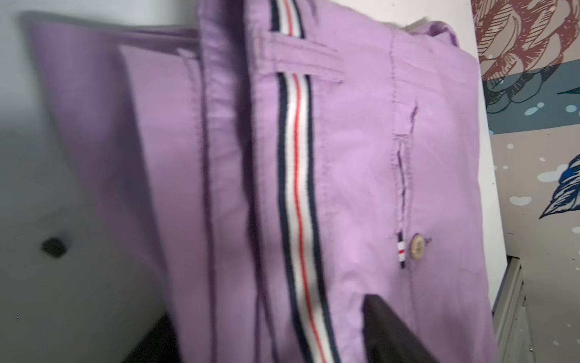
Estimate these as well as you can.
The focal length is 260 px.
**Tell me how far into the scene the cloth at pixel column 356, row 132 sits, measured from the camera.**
The camera is 12.4 cm from the cloth at pixel column 356, row 132.

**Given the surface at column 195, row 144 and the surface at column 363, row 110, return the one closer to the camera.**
Looks like the surface at column 195, row 144.

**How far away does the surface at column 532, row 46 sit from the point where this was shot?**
It's 38.7 cm away.

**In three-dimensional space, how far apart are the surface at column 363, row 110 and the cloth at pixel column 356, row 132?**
Estimated: 1.3 cm.

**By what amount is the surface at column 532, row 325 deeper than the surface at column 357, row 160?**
About 39.4 cm.

